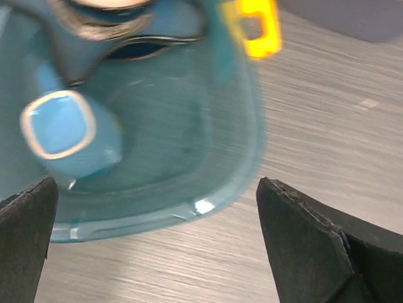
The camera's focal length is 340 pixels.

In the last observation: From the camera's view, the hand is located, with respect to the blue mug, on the right.
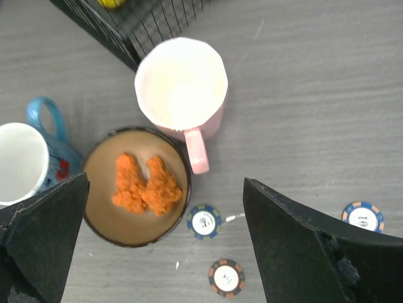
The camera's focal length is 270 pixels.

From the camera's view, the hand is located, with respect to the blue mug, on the right.
